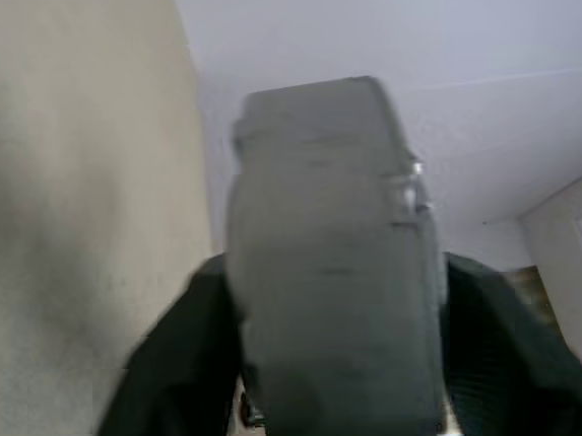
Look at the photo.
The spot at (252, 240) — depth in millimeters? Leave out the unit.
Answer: 66
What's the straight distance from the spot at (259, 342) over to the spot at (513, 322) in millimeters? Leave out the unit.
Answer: 41
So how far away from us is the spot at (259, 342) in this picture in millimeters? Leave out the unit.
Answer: 64
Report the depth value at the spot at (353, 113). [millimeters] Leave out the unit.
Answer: 82
